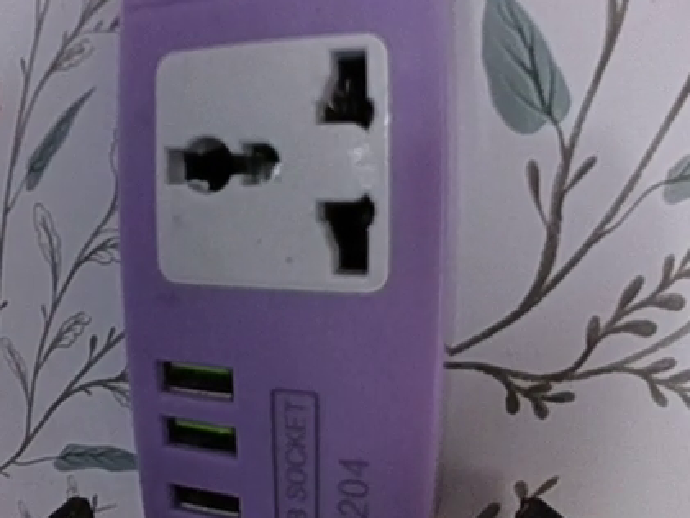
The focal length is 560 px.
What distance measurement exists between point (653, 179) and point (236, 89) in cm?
7.3

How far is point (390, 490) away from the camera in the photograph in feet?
0.249

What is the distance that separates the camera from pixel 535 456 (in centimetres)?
10.1

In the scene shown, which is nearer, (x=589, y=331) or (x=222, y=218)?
(x=222, y=218)

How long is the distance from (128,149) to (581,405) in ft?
0.300

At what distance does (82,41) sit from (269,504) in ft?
0.342

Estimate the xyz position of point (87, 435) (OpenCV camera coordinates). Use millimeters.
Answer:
(-63, 44, 124)

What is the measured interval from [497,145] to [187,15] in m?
0.057

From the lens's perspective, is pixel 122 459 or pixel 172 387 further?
pixel 122 459

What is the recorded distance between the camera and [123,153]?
7.8cm

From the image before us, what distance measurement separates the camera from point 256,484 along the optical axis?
0.080 m

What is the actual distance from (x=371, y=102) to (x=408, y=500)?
0.055 metres

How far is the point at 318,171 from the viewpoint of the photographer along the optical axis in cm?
7.2

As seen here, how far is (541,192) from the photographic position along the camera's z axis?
9.5 cm

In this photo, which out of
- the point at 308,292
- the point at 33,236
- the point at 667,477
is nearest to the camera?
the point at 308,292

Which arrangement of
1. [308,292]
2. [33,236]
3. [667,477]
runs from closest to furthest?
[308,292] < [667,477] < [33,236]

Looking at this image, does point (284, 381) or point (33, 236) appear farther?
point (33, 236)

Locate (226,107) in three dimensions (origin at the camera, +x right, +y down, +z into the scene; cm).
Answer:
(-1.6, -2.1, 7.4)

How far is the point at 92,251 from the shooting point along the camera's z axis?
0.383 feet

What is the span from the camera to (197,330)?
0.260 ft

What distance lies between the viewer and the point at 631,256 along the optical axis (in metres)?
0.093

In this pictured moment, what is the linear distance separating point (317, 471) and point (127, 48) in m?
0.069

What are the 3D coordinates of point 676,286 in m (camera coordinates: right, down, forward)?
(0.062, 0.005, 0.092)
